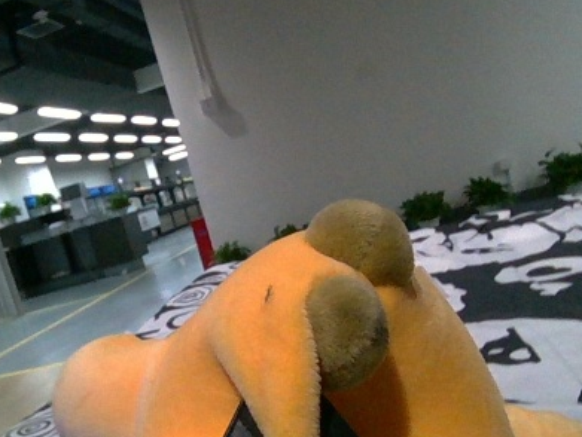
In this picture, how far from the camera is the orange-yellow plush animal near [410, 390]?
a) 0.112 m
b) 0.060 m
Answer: a
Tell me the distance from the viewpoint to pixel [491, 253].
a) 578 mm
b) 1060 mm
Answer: b
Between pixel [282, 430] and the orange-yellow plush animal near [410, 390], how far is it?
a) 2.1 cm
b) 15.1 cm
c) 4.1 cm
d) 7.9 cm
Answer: c
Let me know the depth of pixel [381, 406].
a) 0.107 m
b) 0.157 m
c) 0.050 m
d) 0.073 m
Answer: a
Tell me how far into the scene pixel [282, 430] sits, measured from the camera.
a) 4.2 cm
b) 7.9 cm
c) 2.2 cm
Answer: b
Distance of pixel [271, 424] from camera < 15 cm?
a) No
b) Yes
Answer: b
